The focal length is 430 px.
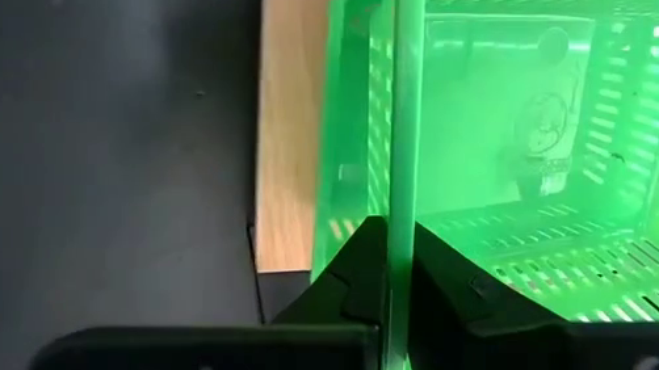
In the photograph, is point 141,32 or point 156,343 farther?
point 141,32

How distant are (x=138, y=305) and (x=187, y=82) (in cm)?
13.2

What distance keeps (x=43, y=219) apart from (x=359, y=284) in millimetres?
224

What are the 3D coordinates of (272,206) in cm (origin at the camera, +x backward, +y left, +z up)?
(-21.4, 2.8, -1.0)

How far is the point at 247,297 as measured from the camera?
0.272 meters

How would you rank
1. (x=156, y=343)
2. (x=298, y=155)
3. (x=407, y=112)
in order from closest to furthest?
(x=156, y=343) → (x=407, y=112) → (x=298, y=155)

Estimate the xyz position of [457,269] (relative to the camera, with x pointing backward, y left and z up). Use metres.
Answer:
(-0.076, -0.023, -0.015)

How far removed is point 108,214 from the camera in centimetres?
24.0

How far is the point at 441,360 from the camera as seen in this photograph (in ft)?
0.231

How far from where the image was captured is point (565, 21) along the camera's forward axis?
18.7 cm

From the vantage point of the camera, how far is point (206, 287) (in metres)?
0.265

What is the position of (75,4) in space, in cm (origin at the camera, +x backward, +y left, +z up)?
(-20.9, 12.1, 8.6)

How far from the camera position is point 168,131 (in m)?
0.234

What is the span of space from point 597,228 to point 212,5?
229 millimetres

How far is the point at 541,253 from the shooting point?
19.9 centimetres

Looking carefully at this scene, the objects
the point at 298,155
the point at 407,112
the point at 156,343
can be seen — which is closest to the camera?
the point at 156,343

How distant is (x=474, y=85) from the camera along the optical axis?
18.8 centimetres

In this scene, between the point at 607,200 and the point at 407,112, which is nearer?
the point at 407,112

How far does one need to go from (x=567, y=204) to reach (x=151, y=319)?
0.243 metres

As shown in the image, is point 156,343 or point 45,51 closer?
point 156,343

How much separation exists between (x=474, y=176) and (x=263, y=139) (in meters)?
0.102

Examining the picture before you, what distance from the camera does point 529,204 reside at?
0.213 metres

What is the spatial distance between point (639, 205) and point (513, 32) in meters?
0.113
